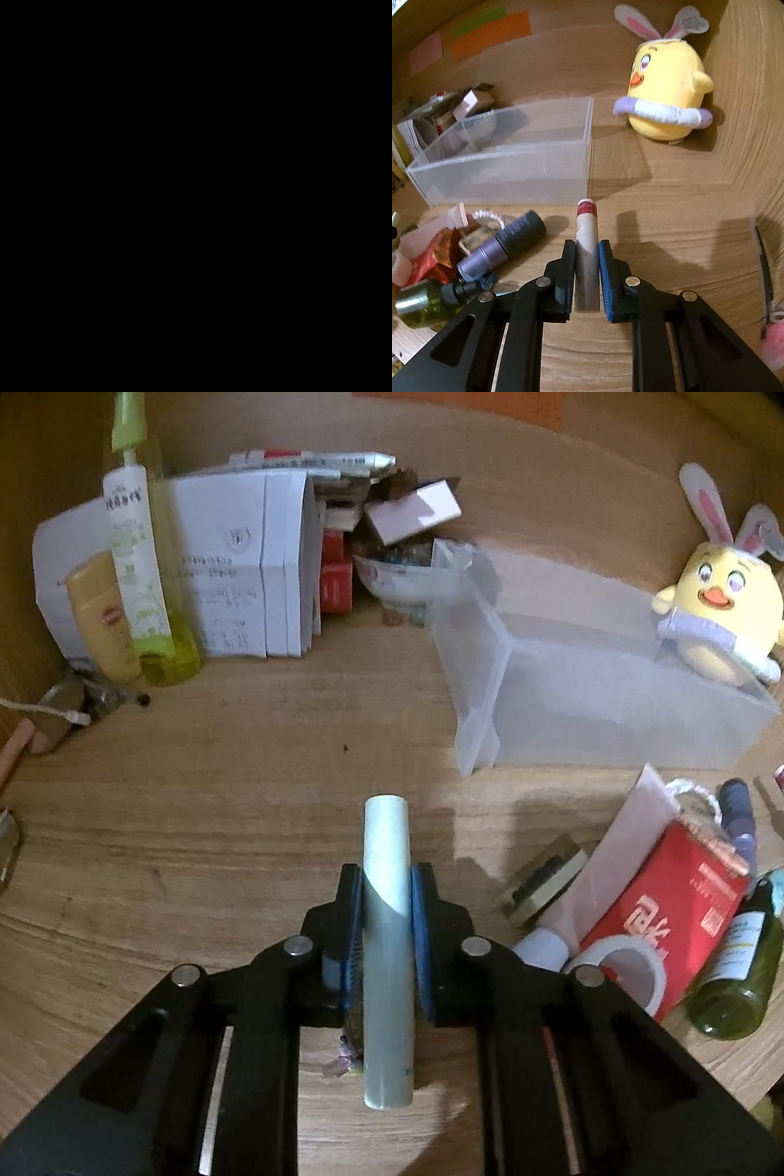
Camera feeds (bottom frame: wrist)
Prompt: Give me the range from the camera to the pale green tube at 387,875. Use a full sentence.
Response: The pale green tube at 387,875 is at a depth of 10.8 cm.

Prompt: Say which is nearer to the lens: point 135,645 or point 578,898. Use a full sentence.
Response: The nearer to the camera, of point 135,645 and point 578,898, is point 578,898.

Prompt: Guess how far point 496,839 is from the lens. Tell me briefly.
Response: The camera's distance to point 496,839 comes out to 16.5 cm.

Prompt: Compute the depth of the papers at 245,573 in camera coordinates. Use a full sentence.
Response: From where the picture was taken, the papers at 245,573 are about 19.5 cm away.

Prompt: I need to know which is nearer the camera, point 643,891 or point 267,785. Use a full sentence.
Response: Comparing point 643,891 and point 267,785, the smaller distance from the camera belongs to point 643,891.

